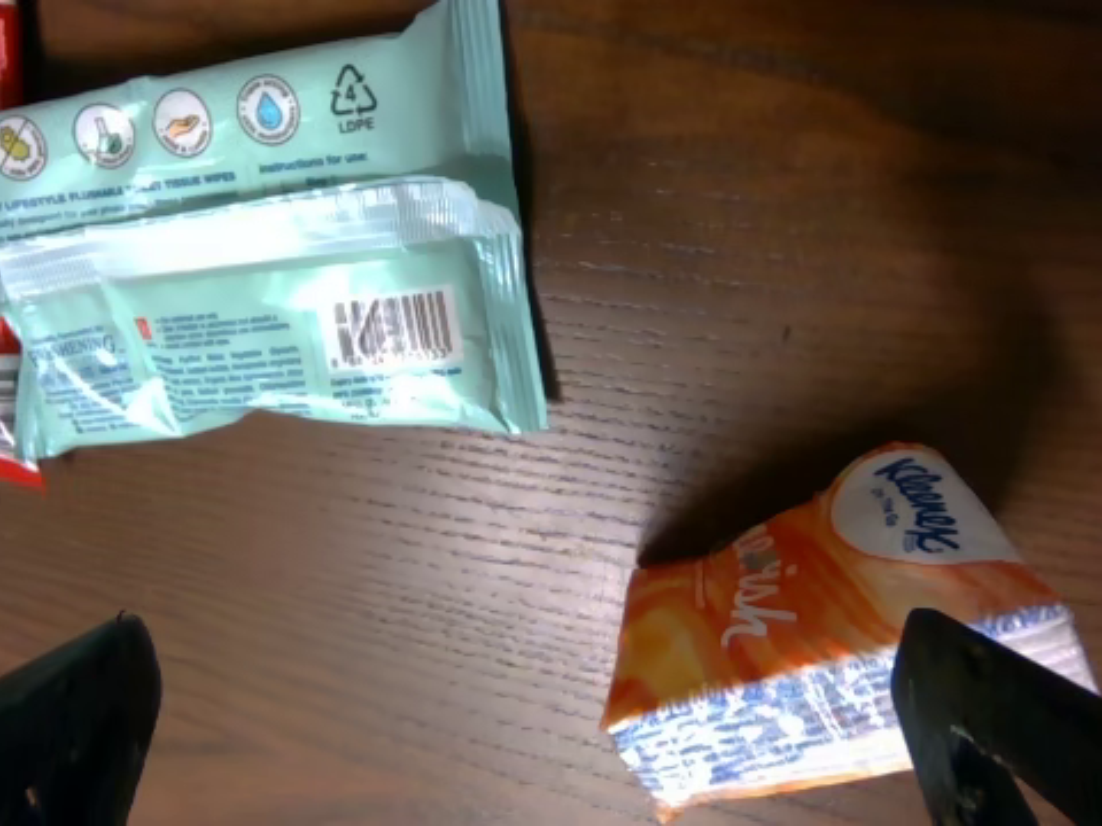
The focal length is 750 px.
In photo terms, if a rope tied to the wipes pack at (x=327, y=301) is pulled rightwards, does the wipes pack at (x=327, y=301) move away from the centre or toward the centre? toward the centre
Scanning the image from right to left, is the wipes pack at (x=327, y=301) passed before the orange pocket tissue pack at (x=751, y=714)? no
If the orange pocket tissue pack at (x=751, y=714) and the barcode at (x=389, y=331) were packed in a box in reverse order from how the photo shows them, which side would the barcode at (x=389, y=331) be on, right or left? right
